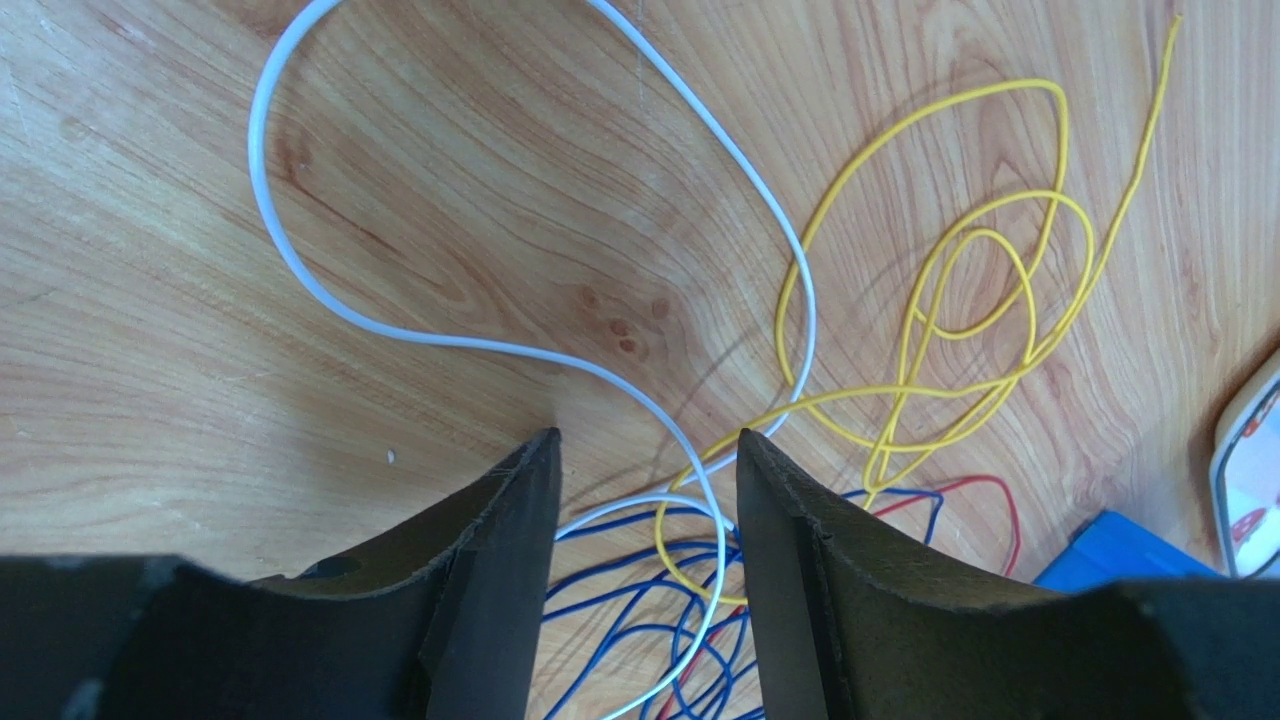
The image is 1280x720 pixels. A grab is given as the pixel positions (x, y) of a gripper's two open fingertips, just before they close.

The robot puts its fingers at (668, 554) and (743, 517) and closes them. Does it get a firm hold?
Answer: Yes

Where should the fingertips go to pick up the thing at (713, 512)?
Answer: [[639, 488], [739, 434]]

